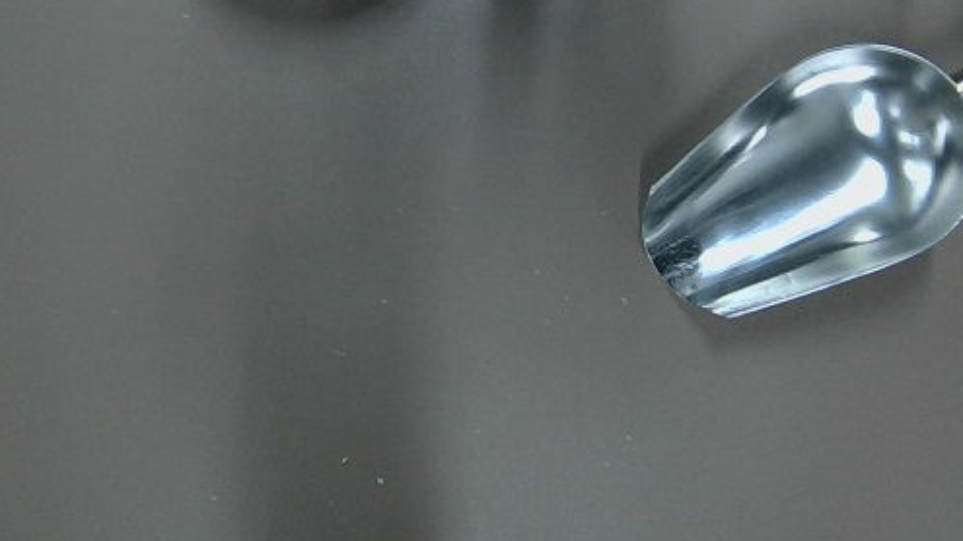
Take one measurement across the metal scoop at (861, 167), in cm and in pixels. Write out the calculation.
Real size ≈ 9.8 cm
Opposite edges: (824, 54), (894, 264)
Apparent size = sqrt((894 - 824)^2 + (264 - 54)^2) = 221 px
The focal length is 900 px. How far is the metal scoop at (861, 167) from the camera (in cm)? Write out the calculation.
Depth = focal length * real size / apparent size = 900 * 9.8 / 221 = 39.9 cm
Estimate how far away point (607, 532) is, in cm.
41.3
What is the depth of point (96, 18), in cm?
46.1
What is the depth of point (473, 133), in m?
0.442
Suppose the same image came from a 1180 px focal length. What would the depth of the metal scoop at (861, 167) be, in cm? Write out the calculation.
Depth = focal length * real size / apparent size = 1180 * 9.8 / 221 = 52.3 cm
